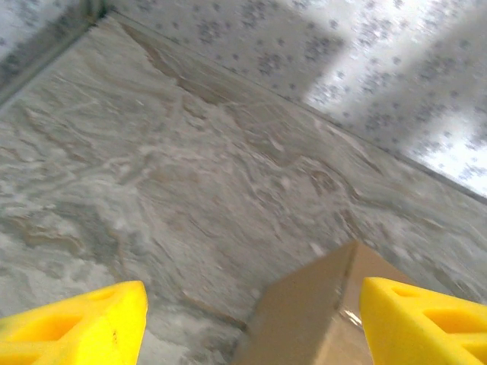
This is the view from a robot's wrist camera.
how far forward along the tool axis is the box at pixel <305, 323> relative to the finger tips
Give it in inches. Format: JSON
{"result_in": 3.2}
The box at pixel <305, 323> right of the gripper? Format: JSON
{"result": true}
